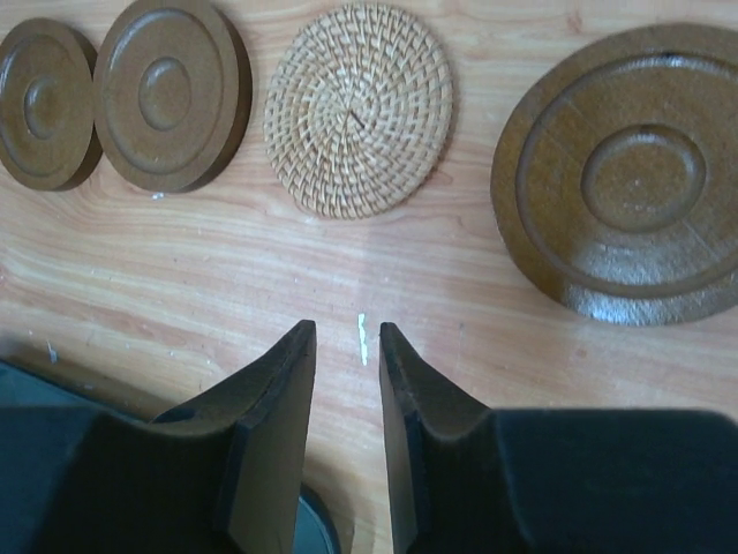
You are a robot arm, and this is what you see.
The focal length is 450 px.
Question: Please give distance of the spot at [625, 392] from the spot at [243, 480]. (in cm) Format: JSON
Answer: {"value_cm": 17.4}

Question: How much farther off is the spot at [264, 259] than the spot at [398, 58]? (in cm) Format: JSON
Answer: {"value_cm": 4.5}

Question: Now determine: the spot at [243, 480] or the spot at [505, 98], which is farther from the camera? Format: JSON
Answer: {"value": "spot at [505, 98]"}

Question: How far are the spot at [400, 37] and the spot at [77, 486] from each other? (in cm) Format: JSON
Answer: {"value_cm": 21.0}

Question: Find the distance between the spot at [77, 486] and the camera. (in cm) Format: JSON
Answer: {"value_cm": 3.2}

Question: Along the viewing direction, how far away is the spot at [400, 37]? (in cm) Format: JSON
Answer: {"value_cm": 20.0}

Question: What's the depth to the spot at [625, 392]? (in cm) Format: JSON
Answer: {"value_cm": 18.3}

